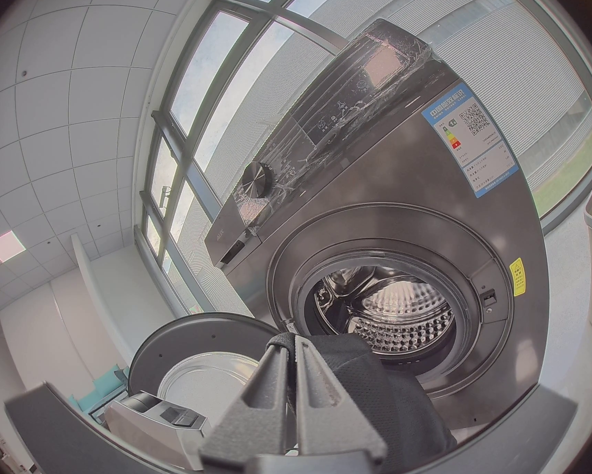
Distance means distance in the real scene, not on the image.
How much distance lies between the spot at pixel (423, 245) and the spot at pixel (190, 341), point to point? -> About 0.45 meters
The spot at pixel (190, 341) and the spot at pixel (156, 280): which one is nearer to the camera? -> The spot at pixel (190, 341)
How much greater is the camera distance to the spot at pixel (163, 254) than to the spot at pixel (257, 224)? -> About 2.49 meters
